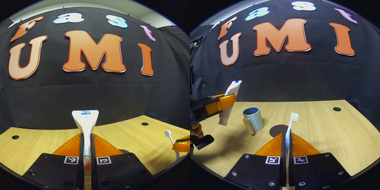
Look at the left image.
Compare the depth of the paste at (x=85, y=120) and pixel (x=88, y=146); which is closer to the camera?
That's pixel (x=88, y=146).
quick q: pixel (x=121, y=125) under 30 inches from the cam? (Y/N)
Y
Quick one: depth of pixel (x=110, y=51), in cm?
46.9 centimeters, roughly.
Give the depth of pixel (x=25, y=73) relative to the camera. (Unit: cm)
About 36.9 centimeters from the camera.
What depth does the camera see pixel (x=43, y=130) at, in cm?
Around 44.9 centimeters.
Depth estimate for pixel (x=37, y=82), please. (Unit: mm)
Estimated at 403 millimeters.
